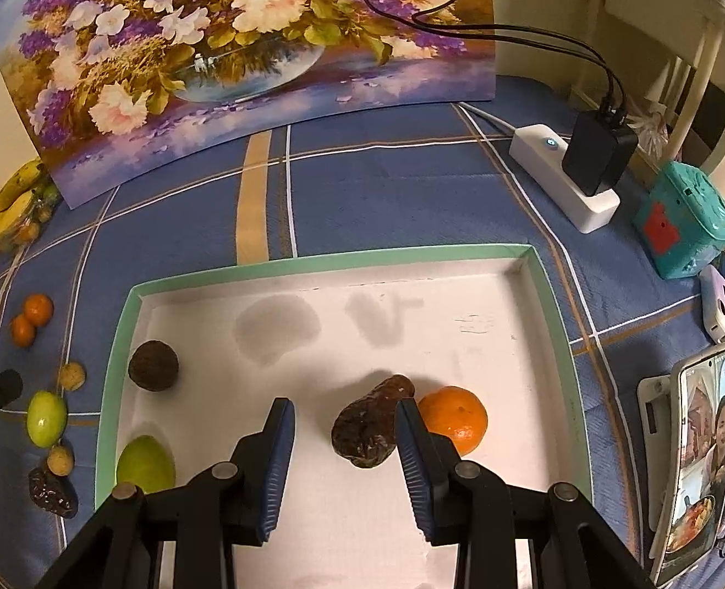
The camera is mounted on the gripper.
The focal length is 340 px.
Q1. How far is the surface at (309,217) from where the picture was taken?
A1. 0.257 m

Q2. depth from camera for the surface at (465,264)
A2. 0.216 m

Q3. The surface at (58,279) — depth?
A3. 0.268 m

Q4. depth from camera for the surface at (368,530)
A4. 0.151 m

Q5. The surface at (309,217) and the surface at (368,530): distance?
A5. 0.221 m

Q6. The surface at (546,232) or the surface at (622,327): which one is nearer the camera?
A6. the surface at (622,327)

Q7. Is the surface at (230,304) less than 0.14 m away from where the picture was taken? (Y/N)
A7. N

